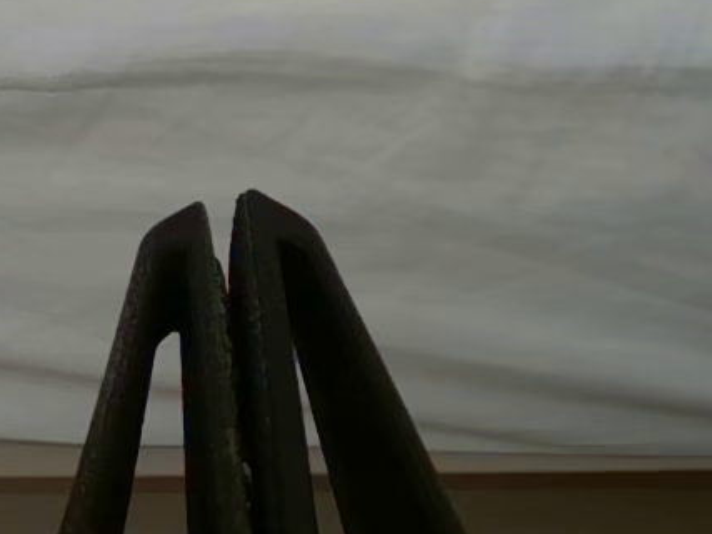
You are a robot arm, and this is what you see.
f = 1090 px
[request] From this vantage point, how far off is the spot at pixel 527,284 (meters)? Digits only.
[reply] 0.454
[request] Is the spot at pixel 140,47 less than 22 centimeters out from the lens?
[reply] no
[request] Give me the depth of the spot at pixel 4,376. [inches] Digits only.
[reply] 18.1
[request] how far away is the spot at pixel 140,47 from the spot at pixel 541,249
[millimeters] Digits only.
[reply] 173
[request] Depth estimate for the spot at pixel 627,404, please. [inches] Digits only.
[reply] 20.0
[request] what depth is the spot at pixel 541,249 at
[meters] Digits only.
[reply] 0.444
